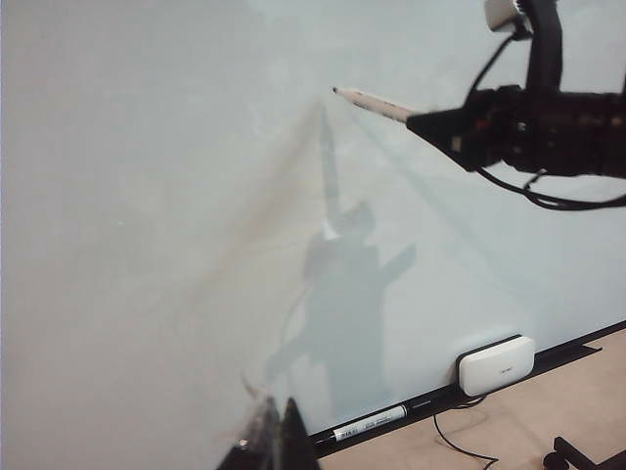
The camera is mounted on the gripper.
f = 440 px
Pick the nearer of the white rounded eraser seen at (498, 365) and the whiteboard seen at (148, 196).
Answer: The whiteboard, I think.
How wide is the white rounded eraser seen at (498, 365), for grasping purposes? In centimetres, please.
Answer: I'd put it at 6.3 cm.
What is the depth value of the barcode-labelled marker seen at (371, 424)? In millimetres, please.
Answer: I'd estimate 604 mm.
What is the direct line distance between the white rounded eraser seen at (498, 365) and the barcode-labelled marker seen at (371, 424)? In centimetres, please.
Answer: Roughly 20.5 cm.
